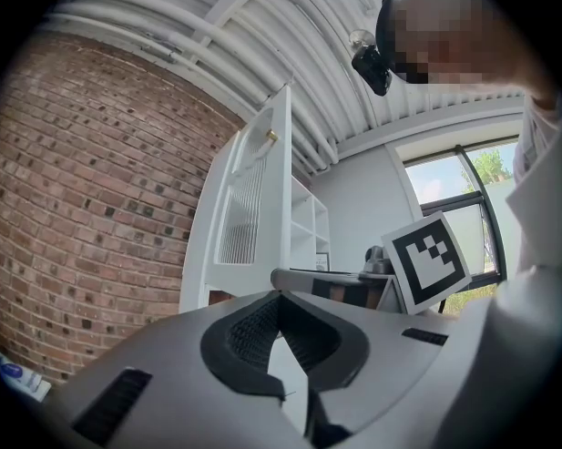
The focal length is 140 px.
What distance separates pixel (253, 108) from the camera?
924 mm
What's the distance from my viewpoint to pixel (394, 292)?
79 mm
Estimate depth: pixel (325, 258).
1096 mm
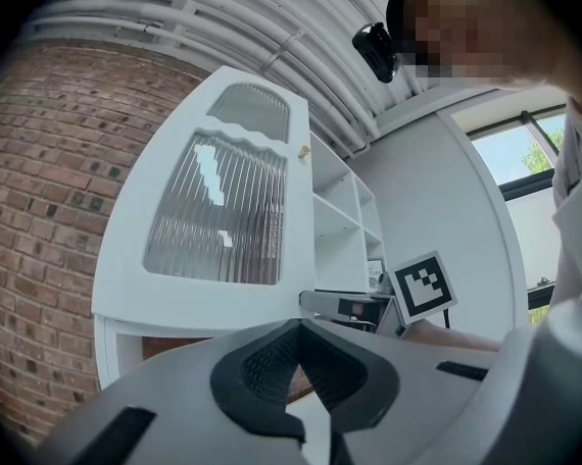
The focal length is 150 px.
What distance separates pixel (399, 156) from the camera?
1105 mm
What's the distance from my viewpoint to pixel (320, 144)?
600 mm
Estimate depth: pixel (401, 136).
1114 mm
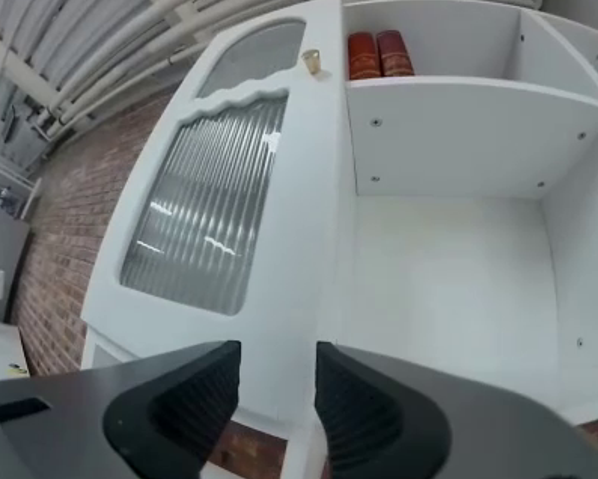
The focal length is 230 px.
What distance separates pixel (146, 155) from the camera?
279 mm
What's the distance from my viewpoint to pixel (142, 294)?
192 mm
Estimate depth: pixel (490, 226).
347 mm
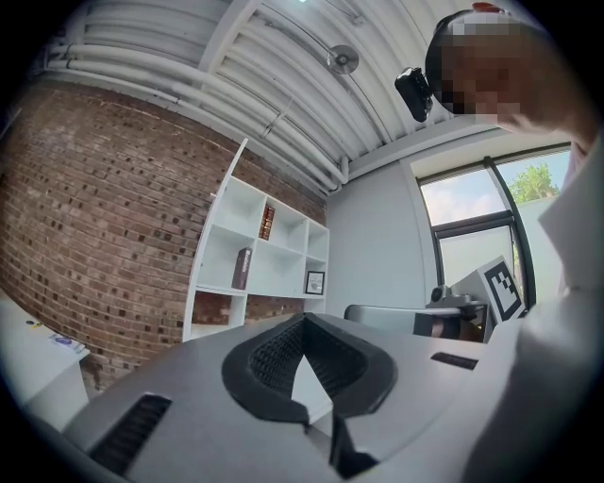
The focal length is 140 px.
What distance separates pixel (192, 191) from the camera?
851 mm
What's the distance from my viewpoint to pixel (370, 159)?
1440 mm
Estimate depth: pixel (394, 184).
1291 mm
